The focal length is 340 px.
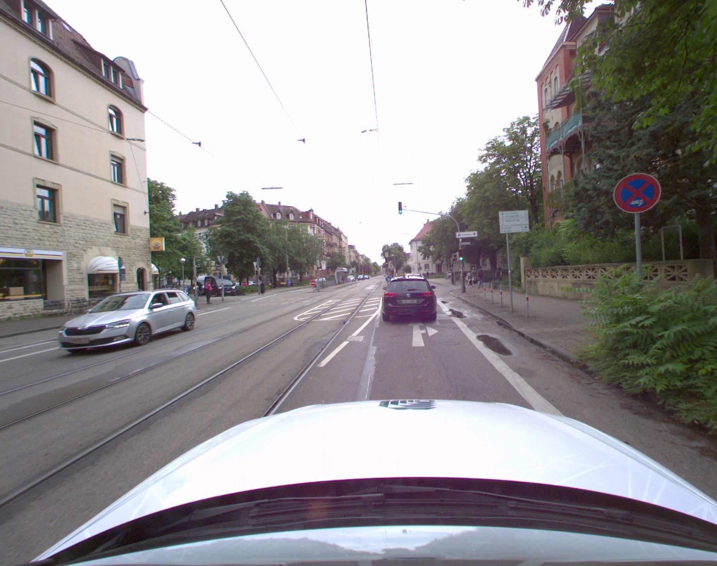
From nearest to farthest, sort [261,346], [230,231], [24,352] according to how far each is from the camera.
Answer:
[261,346] < [24,352] < [230,231]

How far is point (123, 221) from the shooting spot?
26.8 m

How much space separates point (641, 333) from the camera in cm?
388

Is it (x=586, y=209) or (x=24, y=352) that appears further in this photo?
(x=24, y=352)

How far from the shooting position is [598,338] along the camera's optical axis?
179 inches

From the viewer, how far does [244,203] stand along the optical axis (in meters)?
46.6

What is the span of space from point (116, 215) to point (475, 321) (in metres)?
26.6

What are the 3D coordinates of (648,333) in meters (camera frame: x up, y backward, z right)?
(-0.63, -3.84, 3.65)

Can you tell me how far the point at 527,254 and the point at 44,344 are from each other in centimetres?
2082

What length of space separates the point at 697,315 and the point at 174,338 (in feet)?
37.0

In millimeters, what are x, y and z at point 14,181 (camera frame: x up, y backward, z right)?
(5121, -19507, -17089)

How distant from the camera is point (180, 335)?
36.3 feet

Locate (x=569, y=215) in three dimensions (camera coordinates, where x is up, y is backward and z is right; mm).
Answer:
(2241, -10481, 7128)

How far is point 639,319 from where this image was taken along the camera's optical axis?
3846 mm

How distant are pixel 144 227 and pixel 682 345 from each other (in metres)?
32.5

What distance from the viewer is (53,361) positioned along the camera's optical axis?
8.83m

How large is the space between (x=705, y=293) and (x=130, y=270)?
31.0m

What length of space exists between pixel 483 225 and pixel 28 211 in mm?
30143

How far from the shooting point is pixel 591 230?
29.1 feet

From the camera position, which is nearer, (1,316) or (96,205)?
(1,316)

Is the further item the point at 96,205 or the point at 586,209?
the point at 96,205

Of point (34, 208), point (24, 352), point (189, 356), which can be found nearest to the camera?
point (189, 356)

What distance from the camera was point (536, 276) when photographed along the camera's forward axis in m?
16.2
